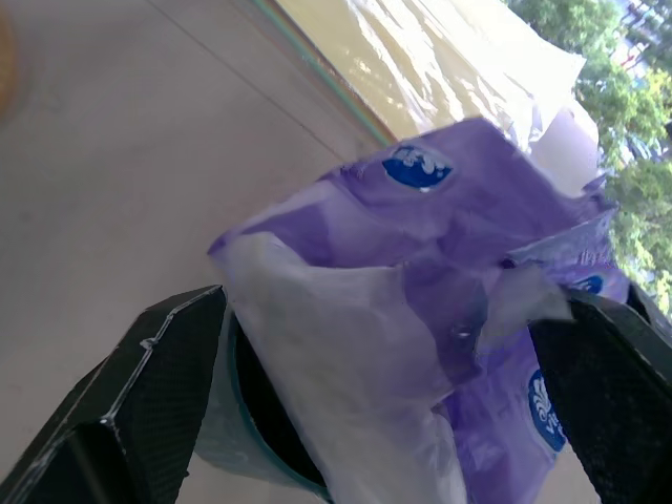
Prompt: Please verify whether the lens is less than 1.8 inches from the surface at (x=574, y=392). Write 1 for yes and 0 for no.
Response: 0

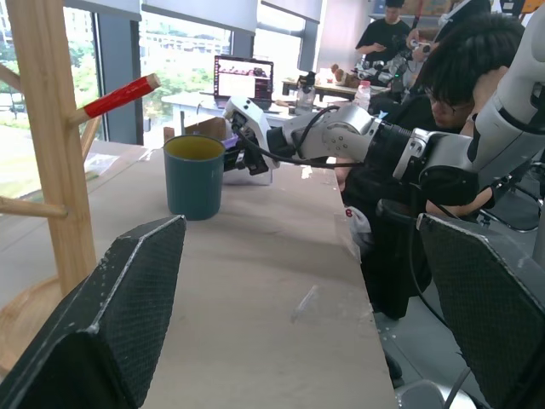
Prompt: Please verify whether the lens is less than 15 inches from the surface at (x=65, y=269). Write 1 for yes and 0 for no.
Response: 1

